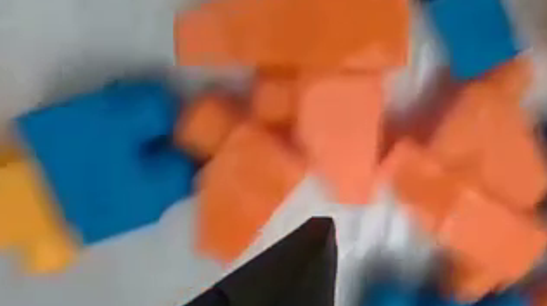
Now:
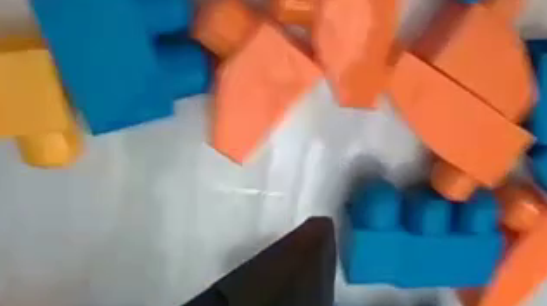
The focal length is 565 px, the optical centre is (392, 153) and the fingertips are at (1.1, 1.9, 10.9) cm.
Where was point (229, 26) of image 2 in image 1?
[209, 130]
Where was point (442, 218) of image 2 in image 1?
out of view
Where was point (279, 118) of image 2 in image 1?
[265, 221]
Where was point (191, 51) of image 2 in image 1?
[172, 157]
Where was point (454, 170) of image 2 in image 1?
[471, 268]
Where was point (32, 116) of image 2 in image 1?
[24, 227]
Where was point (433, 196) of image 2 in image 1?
[451, 296]
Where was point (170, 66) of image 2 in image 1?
[154, 172]
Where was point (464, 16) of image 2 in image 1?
[463, 96]
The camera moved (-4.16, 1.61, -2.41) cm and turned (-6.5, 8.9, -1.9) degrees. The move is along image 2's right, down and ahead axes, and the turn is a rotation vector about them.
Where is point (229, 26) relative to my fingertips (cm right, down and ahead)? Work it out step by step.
Same point in image 1: (209, 130)
Lens distortion: small
Corrected for the turn = (209, 130) rotated by (6.5, -8.9, 1.9) degrees = (105, 53)
Disparity in x = 105 - 229 = -124 px
Pixels from centre = 105 - 392 = -287 px
Depth = (focal length × move right - pixels from centre × move ahead) / disparity = (565 × (-4.16) - (-287) × (-2.41)) / (-124) = (-2350.4 - 691.67) / (-124) = -3042.07 / (-124) = 24.5 cm
Right of the camera = (x - centre x) × depth / focal length = (229 - 392) × 24.5 / 565 = -7.1 cm
Down from the camera = (y - centre y) × depth / focal length = (26 - 153) × 24.5 / 565 = -5.5 cm
From the fingertips = (right, down, depth) - fingertips = (-7.1, -5.5, 24.5) - (1.1, 1.9, 10.9) = (-8.2, -7.4, 13.6) cm
Between the fingers? no
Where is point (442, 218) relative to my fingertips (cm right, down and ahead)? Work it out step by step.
Same point in image 1: out of view, so can't triangulate
Depth by eye ≈ 32.7 cm
Right of the camera = (x - centre x) × depth / focal length = (442 - 392) × 32.7 / 565 = 2.9 cm
Down from the camera = (y - centre y) × depth / focal length = (218 - 153) × 32.7 / 565 = 3.8 cm
From the fingertips = (right, down, depth) - fingertips = (2.9, 3.8, 32.7) - (1.1, 1.9, 10.9) = (1.8, 1.9, 21.8) cm
Between the fingers? no
